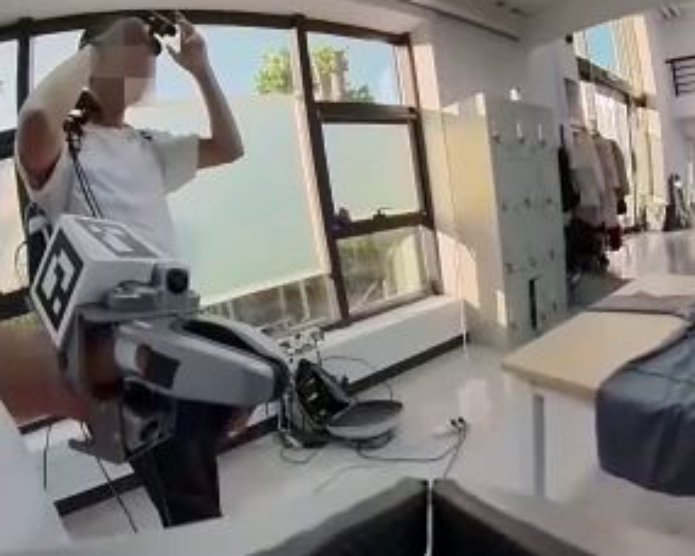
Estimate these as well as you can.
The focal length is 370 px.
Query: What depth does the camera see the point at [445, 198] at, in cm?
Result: 278.5 cm
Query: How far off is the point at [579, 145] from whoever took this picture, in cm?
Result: 309.3 cm
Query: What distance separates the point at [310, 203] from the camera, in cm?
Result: 255.9 cm
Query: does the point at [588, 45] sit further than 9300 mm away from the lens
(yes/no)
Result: no
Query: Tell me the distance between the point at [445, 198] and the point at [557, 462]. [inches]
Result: 81.5 in
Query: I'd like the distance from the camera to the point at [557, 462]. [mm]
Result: 1308 mm
